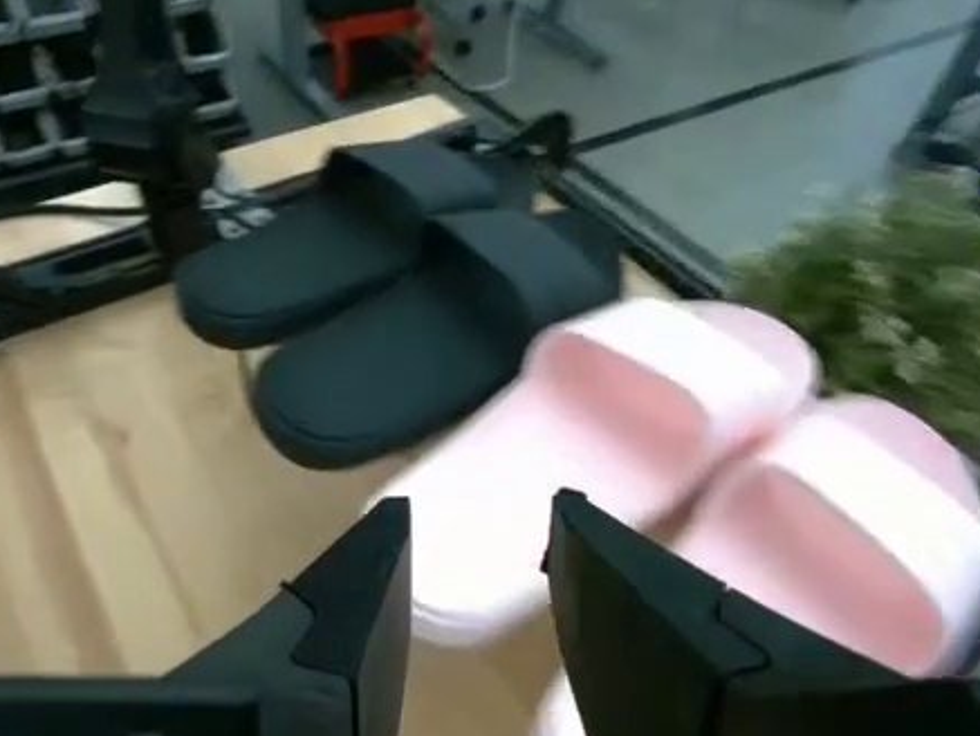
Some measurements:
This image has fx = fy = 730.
Where is the strap near <407, 182> relative to my fingertips, in my own frame?
Answer:
left by 1.1 cm, up by 2.8 cm and forward by 32.5 cm
Tell me the gap between the fingertips and the pink slide near <660, 382>.
Answer:
22.0 cm
Euclidean distance, fingertips → the plant?
Answer:
38.5 cm
